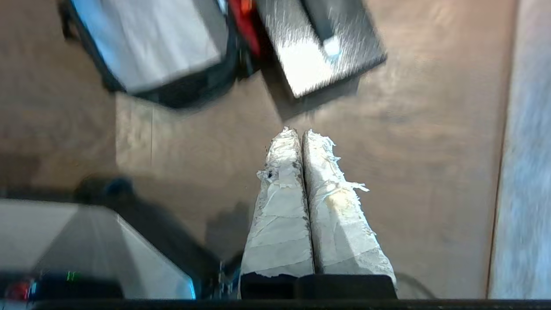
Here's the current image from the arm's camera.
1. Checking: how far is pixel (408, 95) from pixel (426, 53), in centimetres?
approximately 9.4 cm
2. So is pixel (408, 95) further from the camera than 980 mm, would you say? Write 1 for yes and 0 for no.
0
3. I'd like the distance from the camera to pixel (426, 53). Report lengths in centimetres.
approximately 60.1 cm
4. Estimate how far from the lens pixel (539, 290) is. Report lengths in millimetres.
approximately 643 mm
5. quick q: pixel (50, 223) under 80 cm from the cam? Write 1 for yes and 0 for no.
1
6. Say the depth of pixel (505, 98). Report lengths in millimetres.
approximately 610 mm
